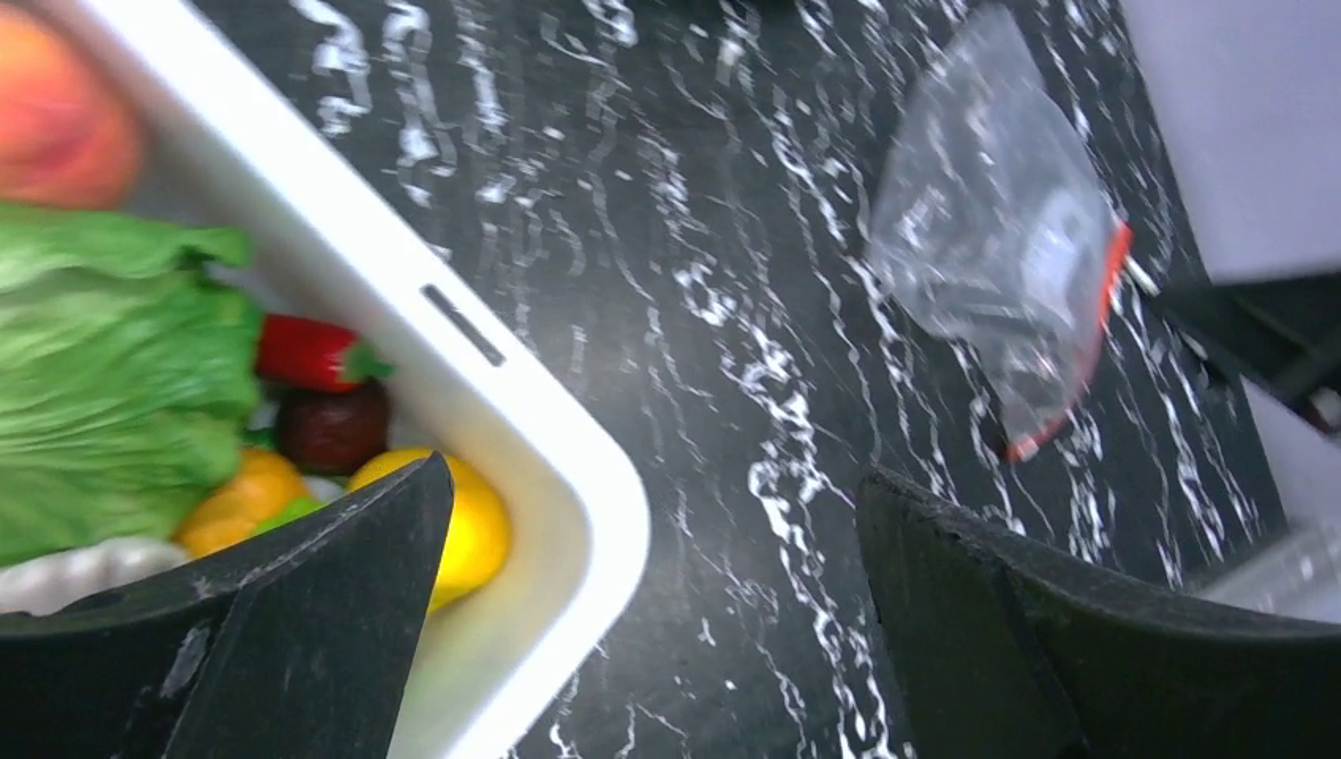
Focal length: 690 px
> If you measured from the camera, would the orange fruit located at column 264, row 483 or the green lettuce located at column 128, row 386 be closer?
The green lettuce
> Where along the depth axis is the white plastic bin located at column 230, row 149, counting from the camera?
Around 21.2cm
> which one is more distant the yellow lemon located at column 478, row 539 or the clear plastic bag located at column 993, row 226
The clear plastic bag
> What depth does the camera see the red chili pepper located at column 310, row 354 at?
Around 28.0cm
